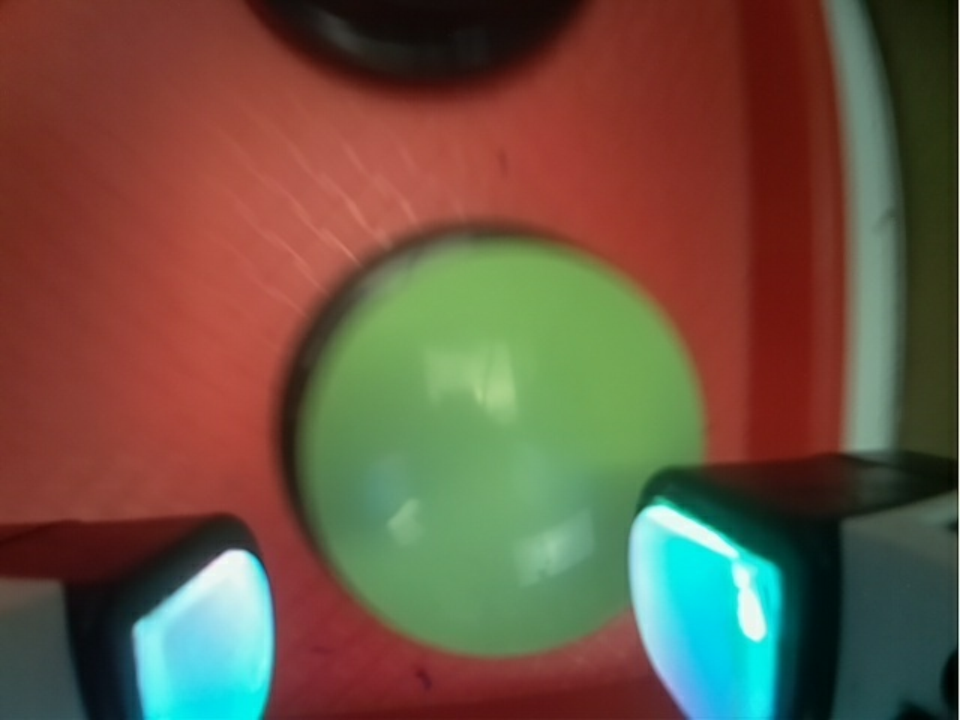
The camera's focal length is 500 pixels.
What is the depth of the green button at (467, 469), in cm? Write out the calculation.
Actual span ≈ 6.9 cm
Endpoints: (391, 626), (576, 249)
Span in pixels = √((576 − 391)² + (626 − 249)²) = 420 px
Depth = focal length × actual span ÷ span in pixels = 500 × 6.9 ÷ 420 = 8.2 cm
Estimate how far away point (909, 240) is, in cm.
13.0
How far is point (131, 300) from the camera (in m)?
0.10
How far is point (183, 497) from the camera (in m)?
0.10
